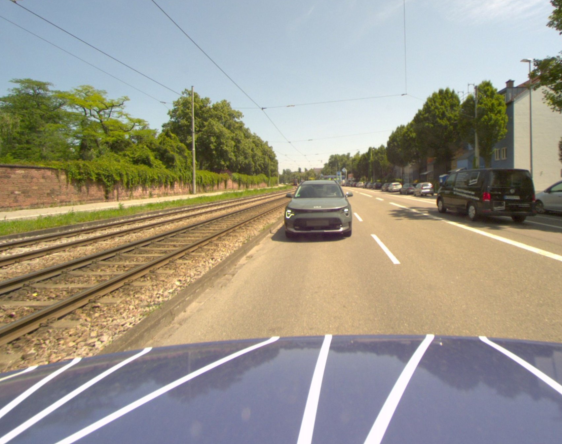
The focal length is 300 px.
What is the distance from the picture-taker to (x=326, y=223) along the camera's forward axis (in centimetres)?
793

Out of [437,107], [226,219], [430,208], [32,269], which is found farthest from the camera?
[437,107]

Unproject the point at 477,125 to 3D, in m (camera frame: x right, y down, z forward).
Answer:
(18.35, -8.91, 24.60)

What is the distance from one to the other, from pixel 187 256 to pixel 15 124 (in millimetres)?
32184

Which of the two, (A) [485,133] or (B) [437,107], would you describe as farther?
(B) [437,107]

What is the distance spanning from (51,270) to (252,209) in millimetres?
12146

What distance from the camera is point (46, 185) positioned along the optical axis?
17.4m

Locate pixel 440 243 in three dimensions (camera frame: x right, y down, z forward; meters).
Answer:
(4.02, 0.55, 7.09)

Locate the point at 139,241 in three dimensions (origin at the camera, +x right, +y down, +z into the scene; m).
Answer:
(-4.03, 0.50, 9.81)

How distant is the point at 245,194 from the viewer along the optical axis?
33.2 m

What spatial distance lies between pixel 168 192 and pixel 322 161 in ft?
119

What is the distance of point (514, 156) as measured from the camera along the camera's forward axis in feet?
82.4

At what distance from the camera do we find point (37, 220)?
532 inches

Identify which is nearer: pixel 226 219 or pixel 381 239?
pixel 381 239

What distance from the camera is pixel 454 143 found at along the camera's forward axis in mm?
33514

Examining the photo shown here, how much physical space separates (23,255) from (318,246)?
7.11 metres

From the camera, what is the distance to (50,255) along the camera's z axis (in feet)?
25.5

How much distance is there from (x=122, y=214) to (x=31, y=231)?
4.30 m

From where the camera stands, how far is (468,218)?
450 inches

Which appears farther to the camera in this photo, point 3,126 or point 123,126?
point 123,126

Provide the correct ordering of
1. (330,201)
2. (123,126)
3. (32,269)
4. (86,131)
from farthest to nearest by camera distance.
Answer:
1. (123,126)
2. (86,131)
3. (330,201)
4. (32,269)

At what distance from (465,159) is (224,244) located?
31.9 meters

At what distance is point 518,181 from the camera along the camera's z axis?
872cm
